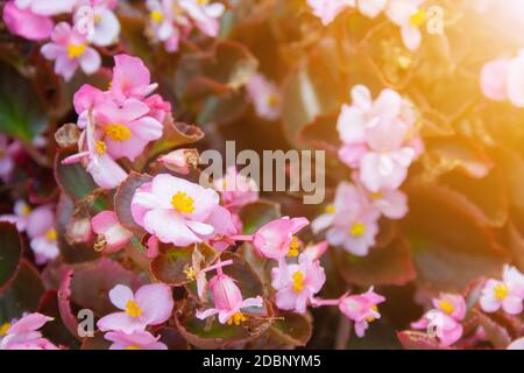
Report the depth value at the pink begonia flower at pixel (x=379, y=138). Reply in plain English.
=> Relative to the camera, the pink begonia flower at pixel (x=379, y=138) sits at a depth of 18in.
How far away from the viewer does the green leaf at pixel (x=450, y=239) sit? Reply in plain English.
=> The green leaf at pixel (x=450, y=239) has a depth from the camera of 20in.
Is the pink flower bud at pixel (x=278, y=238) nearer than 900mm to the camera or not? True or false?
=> True.
